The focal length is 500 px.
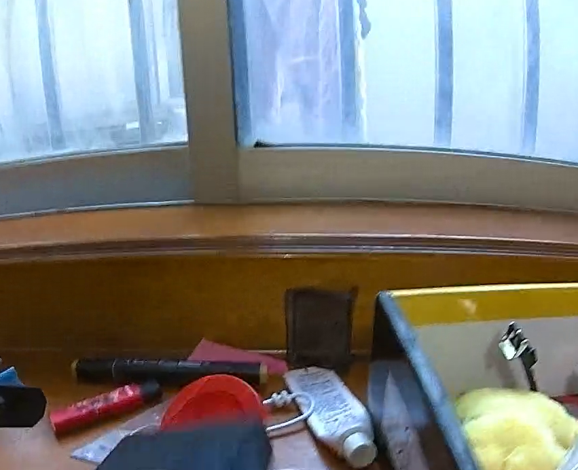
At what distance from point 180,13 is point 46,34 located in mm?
248

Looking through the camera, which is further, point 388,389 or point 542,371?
point 542,371

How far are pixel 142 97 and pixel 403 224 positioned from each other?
346 mm

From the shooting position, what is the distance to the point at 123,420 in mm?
315

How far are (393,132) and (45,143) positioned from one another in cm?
42.8

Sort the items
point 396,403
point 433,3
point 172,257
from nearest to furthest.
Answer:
point 396,403 → point 172,257 → point 433,3

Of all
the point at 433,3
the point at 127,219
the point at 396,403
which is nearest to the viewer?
the point at 396,403

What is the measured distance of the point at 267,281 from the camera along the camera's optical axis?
0.38 meters

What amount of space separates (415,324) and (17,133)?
541 mm

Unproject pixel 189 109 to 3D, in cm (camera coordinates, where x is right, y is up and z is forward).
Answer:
(-8.5, 11.3, 43.6)

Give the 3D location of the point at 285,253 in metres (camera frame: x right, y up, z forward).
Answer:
(-0.002, -0.014, 0.372)

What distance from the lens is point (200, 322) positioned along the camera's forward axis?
15.20 inches

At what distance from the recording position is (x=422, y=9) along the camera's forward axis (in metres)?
0.55

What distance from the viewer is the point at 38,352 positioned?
39.1 cm

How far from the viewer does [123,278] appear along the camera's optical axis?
37.5cm

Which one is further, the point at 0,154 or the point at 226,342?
the point at 0,154

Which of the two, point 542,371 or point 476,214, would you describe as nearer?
point 542,371

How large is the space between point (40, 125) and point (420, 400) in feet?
1.85

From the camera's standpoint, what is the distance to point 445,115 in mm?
589

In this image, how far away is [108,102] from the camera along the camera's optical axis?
57.3 centimetres

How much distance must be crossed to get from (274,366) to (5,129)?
47.5 cm

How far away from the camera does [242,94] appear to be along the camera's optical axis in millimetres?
452

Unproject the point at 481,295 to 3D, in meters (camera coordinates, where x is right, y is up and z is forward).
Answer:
(0.120, -0.034, 0.298)
